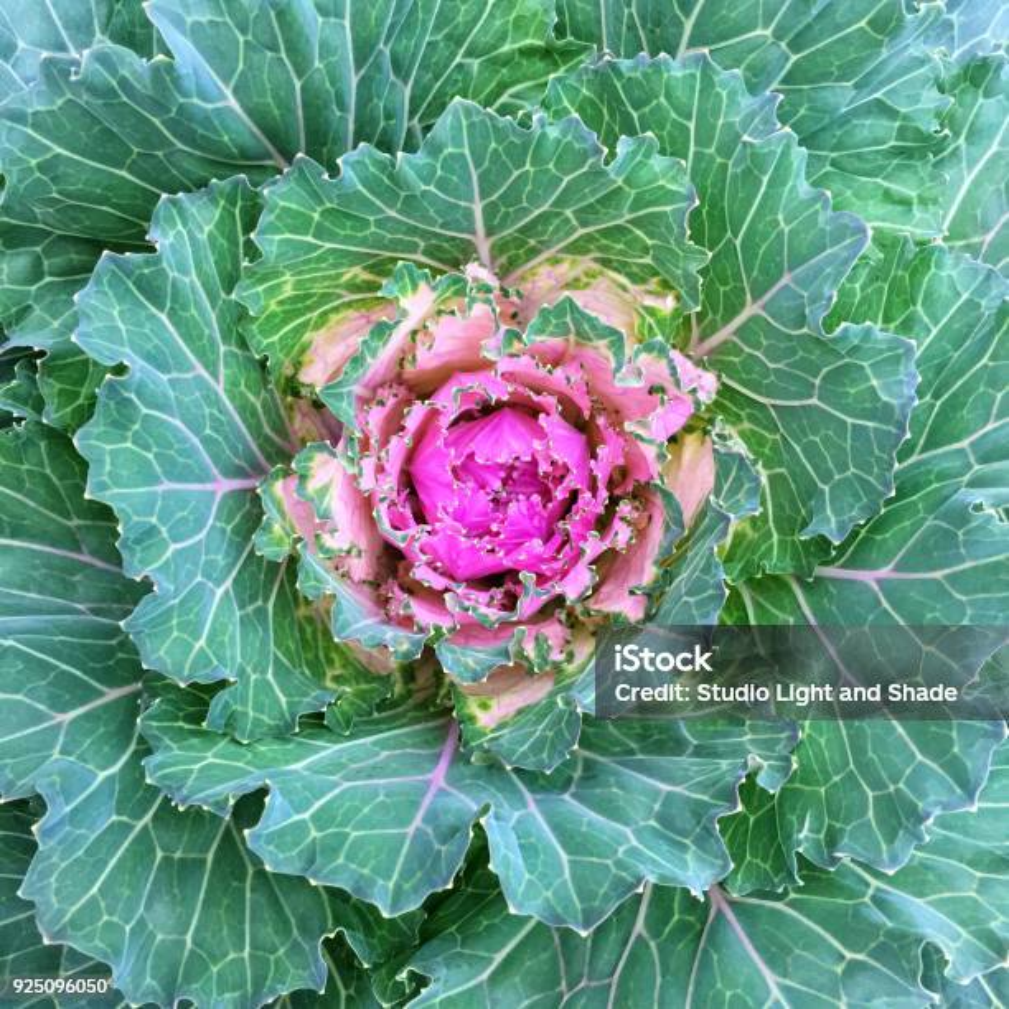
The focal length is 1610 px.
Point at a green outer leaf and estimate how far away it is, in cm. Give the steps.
Pixel: (436, 800)
Opposite edges: (149, 775), (727, 810)
Size in pixels = sqrt((727 - 149)**2 + (810 - 775)**2) = 579 px
Physical size ~ 14.2 cm
Distance = focal length * physical size / size in pixels = 1610 * 14.2 / 579 = 39.5 cm
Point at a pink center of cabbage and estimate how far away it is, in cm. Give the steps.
Pixel: (497, 490)
Opposite edges: (432, 558), (564, 421)
Size in pixels = sqrt((564 - 432)**2 + (558 - 421)**2) = 190 px
Physical size ~ 5.1 cm
Distance = focal length * physical size / size in pixels = 1610 * 5.1 / 190 = 43.2 cm
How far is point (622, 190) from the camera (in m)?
0.405
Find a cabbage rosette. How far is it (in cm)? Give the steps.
Pixel: (490, 469)
Opposite edges: (302, 581), (685, 356)
Size in pixels = sqrt((685 - 302)**2 + (581 - 356)**2) = 444 px
Physical size ~ 11.9 cm
Distance = focal length * physical size / size in pixels = 1610 * 11.9 / 444 = 43.2 cm
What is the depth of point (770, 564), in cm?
42.3
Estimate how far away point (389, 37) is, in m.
0.421
